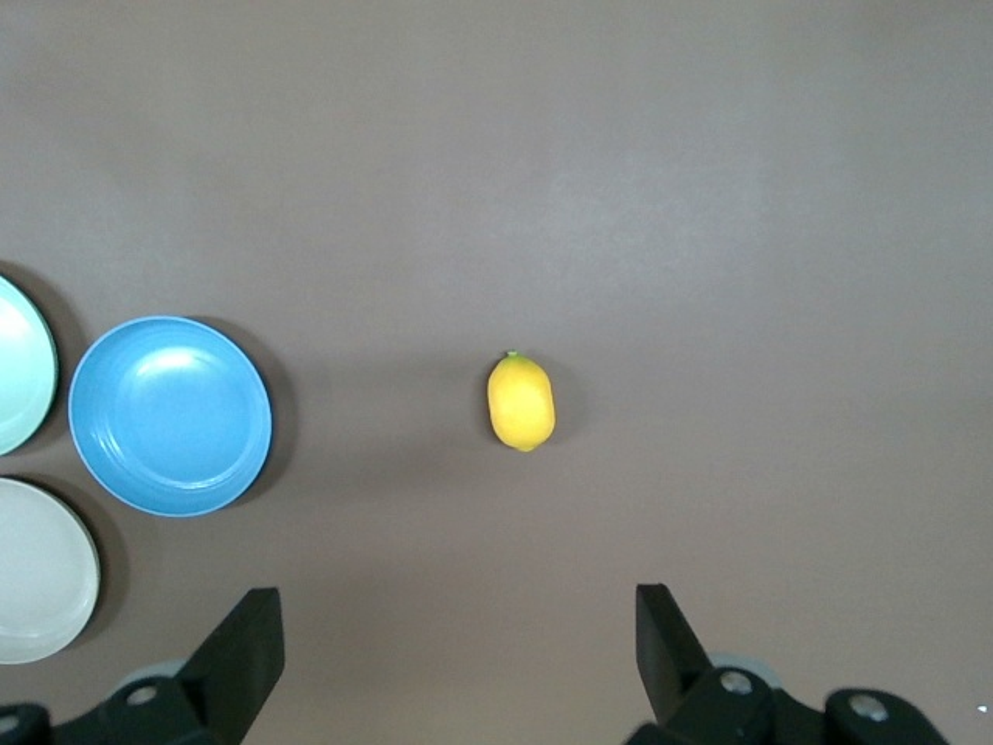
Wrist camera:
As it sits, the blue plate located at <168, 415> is 23 millimetres tall.
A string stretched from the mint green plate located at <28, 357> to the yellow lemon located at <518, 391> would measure 472 millimetres.
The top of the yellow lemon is 57 millimetres above the table.
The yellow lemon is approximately 57 millimetres in width.
